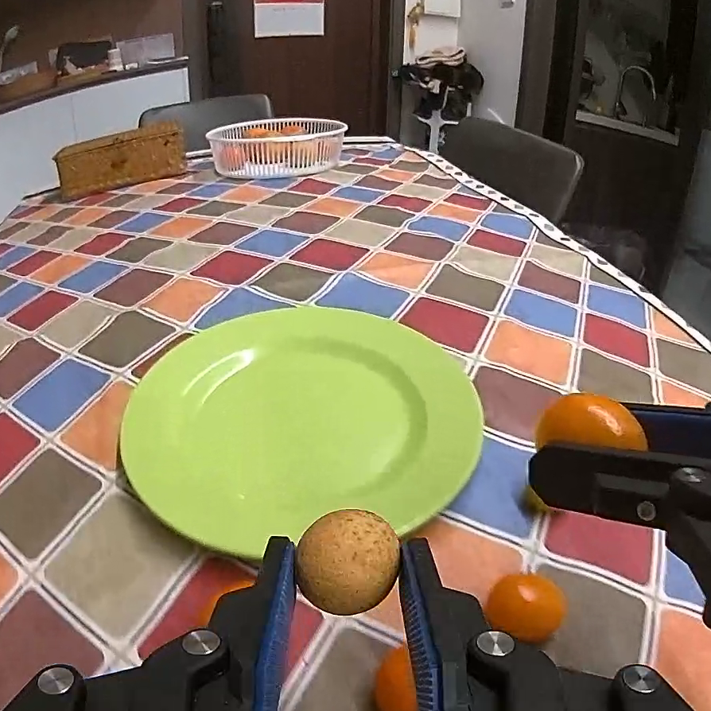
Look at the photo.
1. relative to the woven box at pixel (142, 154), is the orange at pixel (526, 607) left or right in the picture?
right
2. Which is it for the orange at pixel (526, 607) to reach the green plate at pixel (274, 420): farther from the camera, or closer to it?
farther
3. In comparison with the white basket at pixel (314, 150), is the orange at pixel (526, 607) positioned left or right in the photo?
right
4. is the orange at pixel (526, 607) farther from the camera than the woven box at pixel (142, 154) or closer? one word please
closer
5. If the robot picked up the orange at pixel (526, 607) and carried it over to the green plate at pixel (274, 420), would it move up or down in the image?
up
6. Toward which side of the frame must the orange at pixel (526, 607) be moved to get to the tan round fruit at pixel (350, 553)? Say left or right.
left
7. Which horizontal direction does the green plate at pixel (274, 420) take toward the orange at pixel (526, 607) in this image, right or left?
right
